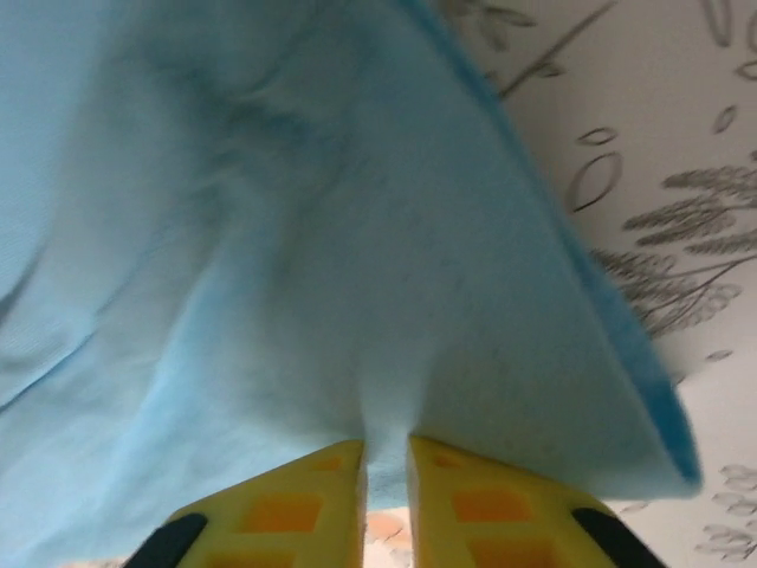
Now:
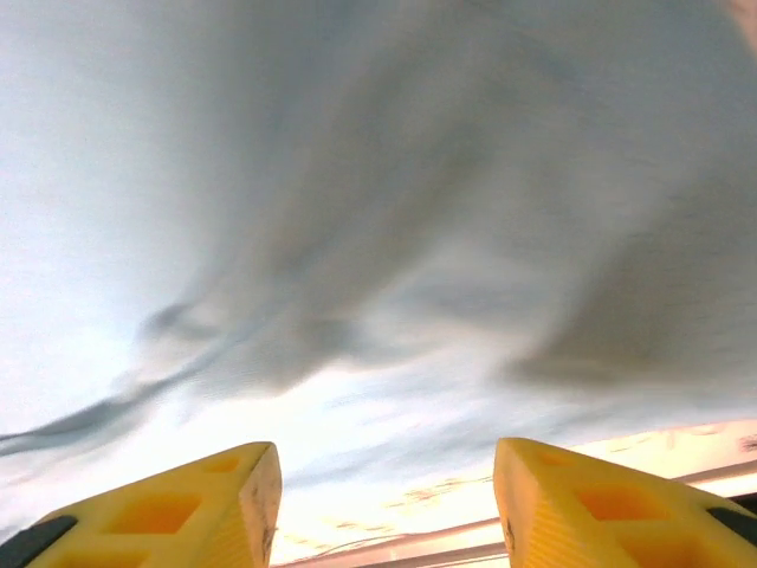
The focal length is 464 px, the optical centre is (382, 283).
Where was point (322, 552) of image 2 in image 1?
out of view
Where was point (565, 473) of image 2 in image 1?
on the gripper
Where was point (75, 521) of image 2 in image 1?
on the gripper
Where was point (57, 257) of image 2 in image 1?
out of view
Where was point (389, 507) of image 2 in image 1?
out of view
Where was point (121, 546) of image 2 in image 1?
on the gripper
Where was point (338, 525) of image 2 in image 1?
out of view
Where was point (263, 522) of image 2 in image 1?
on the gripper
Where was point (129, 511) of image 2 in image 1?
on the gripper
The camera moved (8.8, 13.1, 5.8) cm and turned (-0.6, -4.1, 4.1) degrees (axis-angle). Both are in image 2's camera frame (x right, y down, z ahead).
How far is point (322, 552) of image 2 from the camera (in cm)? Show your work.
In image 1: out of view, so can't triangulate
Depth by eye ≈ 19.4 cm
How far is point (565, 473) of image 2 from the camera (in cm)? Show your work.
In image 1: it moves with the camera, so can't triangulate
Depth by eye ≈ 7.3 cm
